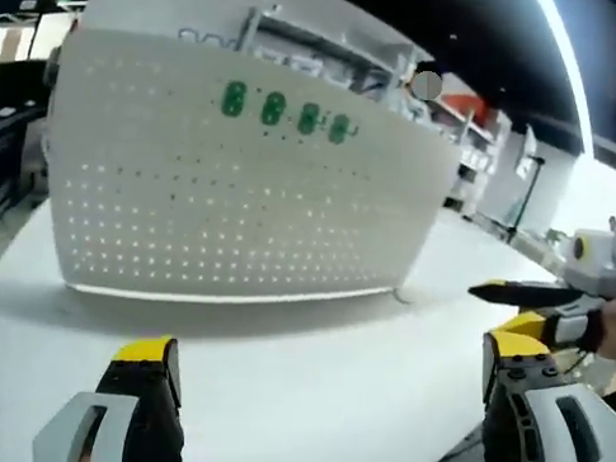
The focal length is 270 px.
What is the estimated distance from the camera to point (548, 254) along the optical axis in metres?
2.15

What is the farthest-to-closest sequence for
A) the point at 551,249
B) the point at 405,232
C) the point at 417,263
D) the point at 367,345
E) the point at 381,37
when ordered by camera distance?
the point at 381,37, the point at 551,249, the point at 417,263, the point at 405,232, the point at 367,345

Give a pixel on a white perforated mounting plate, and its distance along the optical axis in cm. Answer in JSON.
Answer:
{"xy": [236, 194], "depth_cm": 35.6}

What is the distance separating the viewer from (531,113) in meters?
3.15

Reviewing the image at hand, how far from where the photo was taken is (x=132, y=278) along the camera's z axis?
1.143ft

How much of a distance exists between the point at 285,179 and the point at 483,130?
4635 millimetres

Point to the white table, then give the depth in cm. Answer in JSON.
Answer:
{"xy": [299, 397], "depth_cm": 31.3}

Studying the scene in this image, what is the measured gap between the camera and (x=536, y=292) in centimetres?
19.6

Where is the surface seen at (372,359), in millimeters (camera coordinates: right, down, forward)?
(105, 218, 409)

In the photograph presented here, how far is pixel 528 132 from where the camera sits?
1.40 metres

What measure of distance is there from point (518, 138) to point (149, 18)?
20.461ft

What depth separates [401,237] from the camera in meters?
0.55

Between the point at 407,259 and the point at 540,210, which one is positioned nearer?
the point at 407,259

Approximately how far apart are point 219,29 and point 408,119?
2.58 m

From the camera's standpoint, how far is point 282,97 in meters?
0.31

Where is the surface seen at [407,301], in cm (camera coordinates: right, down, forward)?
(23.4, 17.2, 60.1)

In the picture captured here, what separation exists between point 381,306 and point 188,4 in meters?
2.89

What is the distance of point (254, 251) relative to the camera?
41.6 cm

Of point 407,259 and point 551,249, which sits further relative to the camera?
point 551,249
